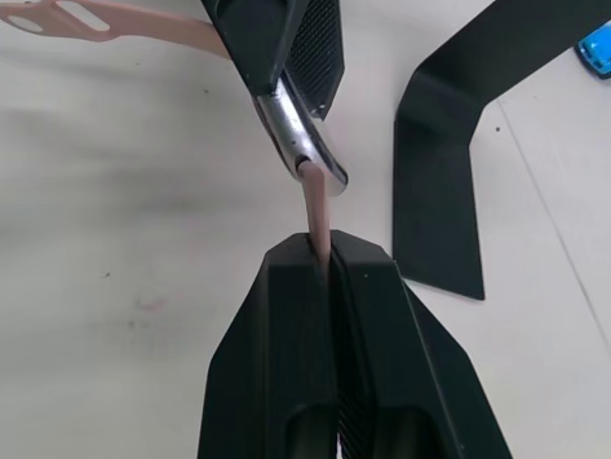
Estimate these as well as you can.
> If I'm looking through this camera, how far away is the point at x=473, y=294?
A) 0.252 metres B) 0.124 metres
A) 0.252 metres
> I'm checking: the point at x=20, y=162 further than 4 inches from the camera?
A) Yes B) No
A) Yes
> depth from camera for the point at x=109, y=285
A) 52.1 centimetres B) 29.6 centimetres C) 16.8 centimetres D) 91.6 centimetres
C) 16.8 centimetres
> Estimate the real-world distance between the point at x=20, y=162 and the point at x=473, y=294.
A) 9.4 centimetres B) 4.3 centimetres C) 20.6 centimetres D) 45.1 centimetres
C) 20.6 centimetres
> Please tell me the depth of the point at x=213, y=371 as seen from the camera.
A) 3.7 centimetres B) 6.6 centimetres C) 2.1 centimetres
B) 6.6 centimetres
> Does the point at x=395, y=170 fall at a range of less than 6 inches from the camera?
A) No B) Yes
A) No
